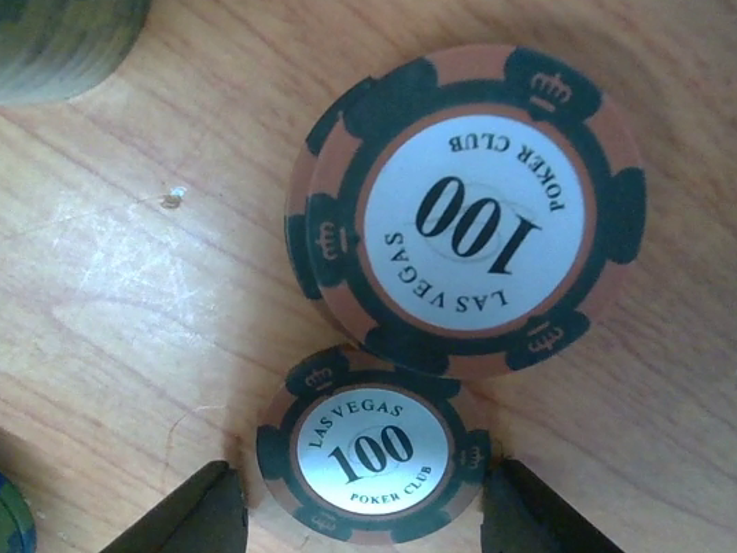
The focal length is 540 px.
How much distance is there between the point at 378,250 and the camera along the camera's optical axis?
2.55 inches

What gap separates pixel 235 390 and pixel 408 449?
0.03 meters

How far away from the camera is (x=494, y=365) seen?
6.9cm

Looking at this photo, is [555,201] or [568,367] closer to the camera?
[555,201]

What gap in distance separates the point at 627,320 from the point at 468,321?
0.108ft

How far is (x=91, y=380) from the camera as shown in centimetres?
9.0

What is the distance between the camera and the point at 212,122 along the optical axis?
7.7 centimetres

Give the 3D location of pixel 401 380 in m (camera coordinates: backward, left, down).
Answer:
(-0.086, -0.005, 0.017)

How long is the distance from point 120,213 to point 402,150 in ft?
0.15

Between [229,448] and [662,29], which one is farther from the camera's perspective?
[229,448]

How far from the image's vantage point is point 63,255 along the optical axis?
0.08m

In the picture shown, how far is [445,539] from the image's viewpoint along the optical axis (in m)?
0.10

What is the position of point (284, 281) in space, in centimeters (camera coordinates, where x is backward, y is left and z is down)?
(-8.4, 1.3, 0.1)

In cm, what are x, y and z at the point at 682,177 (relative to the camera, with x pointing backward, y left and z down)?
(-7.8, -4.5, -1.4)

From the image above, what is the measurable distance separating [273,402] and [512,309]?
0.04 metres

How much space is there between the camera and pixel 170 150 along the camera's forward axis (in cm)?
7.8

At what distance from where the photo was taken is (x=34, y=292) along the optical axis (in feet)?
0.28

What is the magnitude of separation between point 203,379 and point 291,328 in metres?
0.02

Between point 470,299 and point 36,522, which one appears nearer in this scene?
point 470,299

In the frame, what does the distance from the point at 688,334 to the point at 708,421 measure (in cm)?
1.7

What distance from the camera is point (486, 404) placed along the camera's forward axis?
0.295 ft
